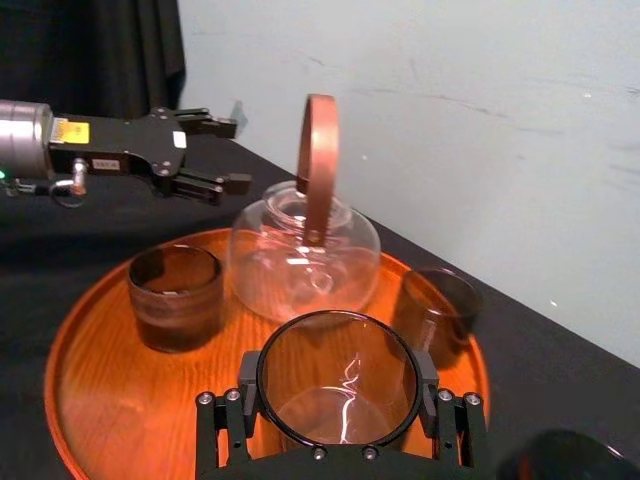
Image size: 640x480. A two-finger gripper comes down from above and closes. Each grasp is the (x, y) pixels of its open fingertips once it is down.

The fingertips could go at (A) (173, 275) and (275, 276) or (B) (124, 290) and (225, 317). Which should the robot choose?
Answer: B

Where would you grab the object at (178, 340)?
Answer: [[116, 305], [236, 292]]

